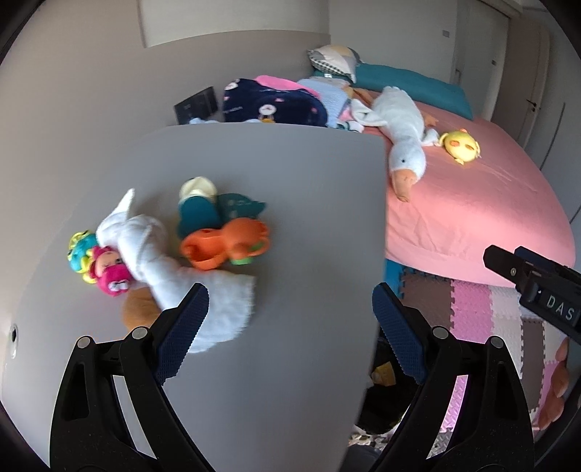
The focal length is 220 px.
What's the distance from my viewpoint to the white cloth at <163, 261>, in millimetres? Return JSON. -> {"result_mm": 152}
